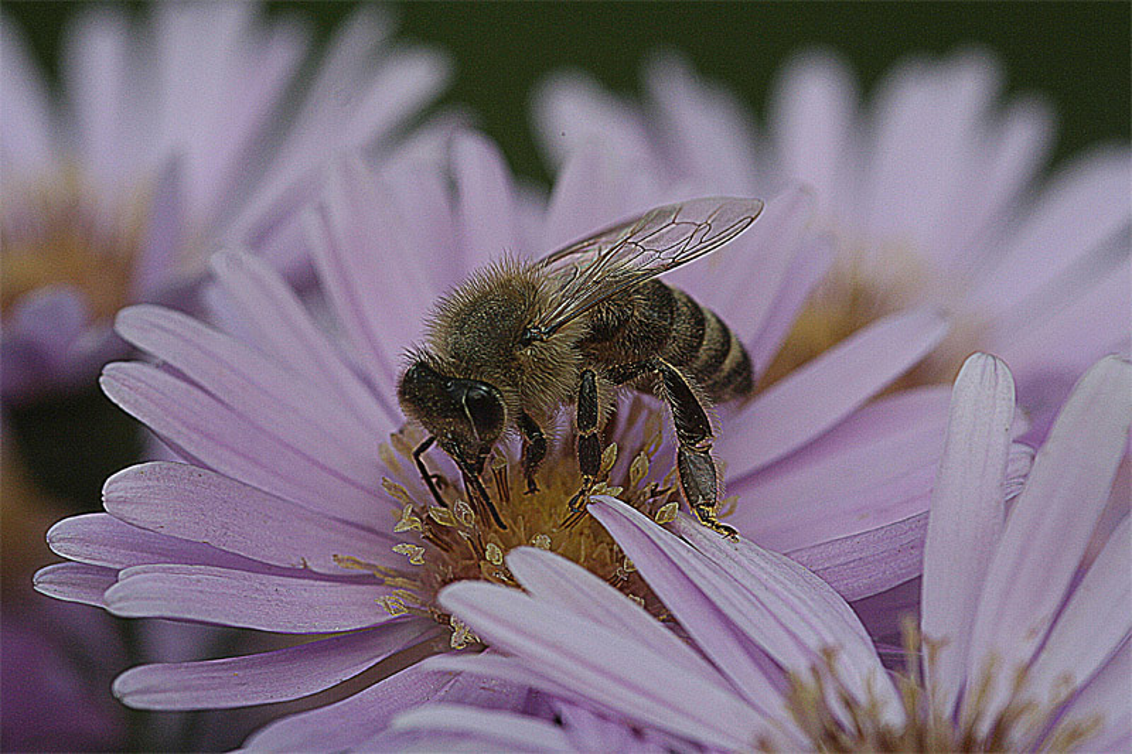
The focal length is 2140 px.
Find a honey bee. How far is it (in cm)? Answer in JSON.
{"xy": [582, 351], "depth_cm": 6.8}
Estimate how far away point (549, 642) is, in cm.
5.5
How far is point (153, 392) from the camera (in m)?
0.065
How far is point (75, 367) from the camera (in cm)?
7.7
